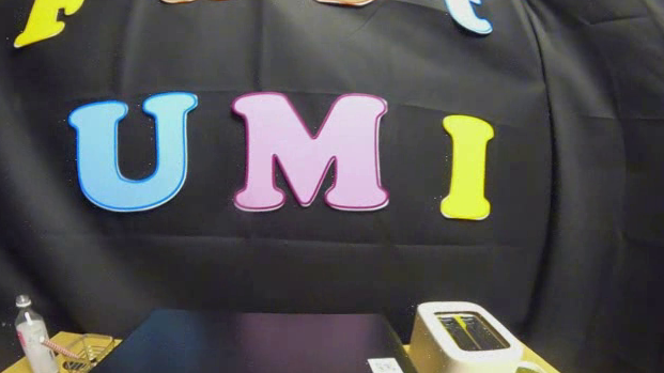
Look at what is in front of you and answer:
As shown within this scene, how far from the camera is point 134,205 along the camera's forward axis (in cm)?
70.1

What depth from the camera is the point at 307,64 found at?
0.807m

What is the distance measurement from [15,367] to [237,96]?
2.746ft

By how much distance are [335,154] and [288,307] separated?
0.417 meters

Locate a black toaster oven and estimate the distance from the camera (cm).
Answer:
(253, 366), 27.6 cm

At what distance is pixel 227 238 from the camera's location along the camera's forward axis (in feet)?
2.419

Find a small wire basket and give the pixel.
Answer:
[85, 355]

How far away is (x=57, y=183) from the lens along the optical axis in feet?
2.177

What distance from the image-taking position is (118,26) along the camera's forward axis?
71.2cm

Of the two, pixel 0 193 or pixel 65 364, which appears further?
pixel 0 193

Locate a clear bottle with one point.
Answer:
(33, 339)

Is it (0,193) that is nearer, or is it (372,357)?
(372,357)

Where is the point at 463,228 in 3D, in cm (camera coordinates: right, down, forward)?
(34.5, 10.8, 86.4)

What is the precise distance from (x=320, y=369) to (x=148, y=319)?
0.775ft

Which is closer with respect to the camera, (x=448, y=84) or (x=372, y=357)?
(x=372, y=357)

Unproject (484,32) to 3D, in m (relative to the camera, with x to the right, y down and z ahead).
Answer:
(0.500, -0.575, 0.925)

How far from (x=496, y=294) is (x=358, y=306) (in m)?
0.424

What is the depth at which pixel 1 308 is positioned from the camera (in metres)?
0.553

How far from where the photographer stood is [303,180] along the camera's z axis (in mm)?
787

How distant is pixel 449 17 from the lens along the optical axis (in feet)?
2.959

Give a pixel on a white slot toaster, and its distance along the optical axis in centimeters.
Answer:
(464, 359), 35.3 centimeters
